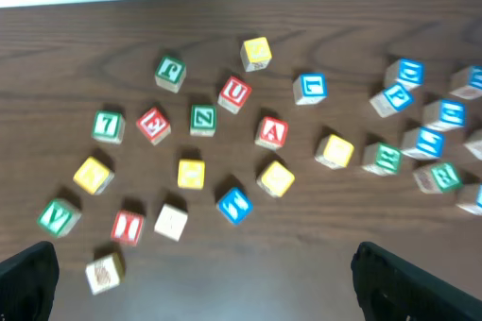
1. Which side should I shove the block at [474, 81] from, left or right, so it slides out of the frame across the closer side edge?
Left.
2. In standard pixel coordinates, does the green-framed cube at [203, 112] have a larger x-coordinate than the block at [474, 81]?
No.
